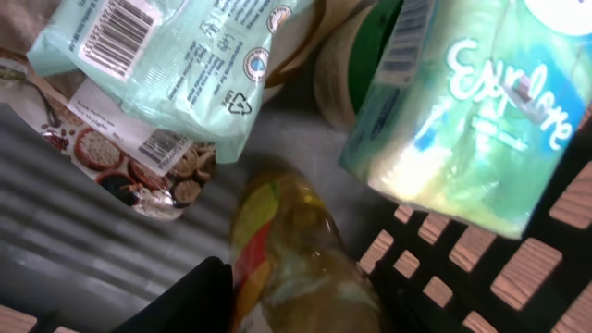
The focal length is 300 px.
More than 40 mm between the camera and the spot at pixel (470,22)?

yes

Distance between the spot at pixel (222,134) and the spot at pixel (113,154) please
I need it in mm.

60 mm

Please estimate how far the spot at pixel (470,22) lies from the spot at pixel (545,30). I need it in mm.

19 mm

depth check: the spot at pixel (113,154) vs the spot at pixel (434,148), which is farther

the spot at pixel (113,154)

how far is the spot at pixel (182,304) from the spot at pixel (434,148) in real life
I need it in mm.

66 mm

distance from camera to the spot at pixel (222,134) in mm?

125 mm

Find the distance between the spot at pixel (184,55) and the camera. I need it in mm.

113 mm

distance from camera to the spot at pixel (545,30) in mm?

68 mm

